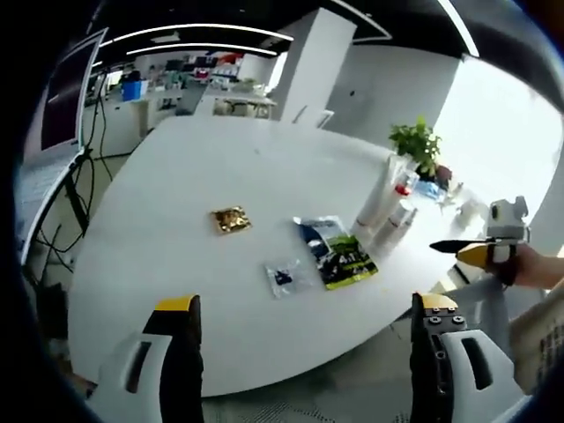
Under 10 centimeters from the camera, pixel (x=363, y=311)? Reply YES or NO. NO.
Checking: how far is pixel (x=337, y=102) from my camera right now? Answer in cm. Looks like 292.9 centimeters.
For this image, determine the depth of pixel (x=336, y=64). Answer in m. Estimated at 2.120 meters.
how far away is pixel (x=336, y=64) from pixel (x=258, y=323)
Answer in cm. Roughly 318.0 centimeters.
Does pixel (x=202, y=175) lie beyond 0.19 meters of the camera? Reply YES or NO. YES.
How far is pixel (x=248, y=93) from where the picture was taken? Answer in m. About 2.581 meters from the camera.
